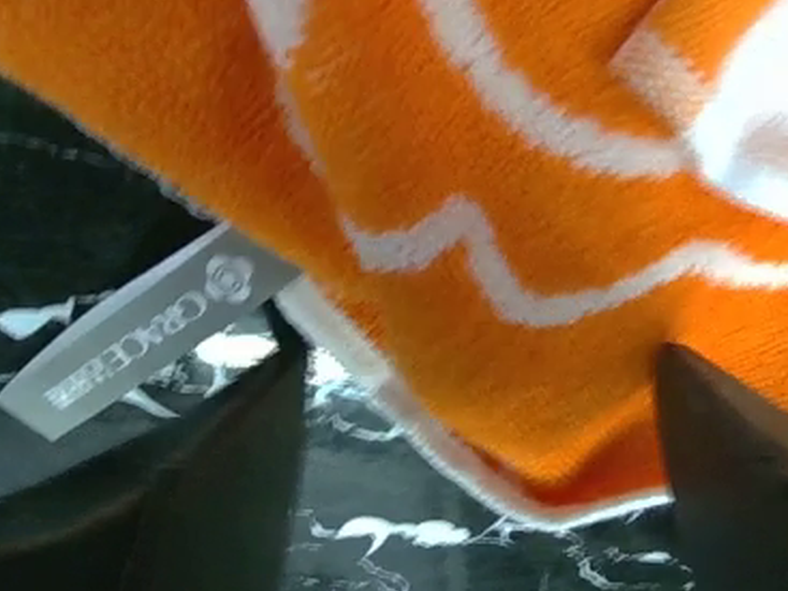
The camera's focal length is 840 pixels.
Relative to the jaws, the side-to-side position of the towel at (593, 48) is 1.5 centimeters right.
Seen from the camera, the small label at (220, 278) lies at a depth of 13.2 centimeters.
Measured sideways from the fingers, the position of the small label is 4.0 centimeters left.
The approach-axis offset between the TCP and the towel is 0.9 centimeters.
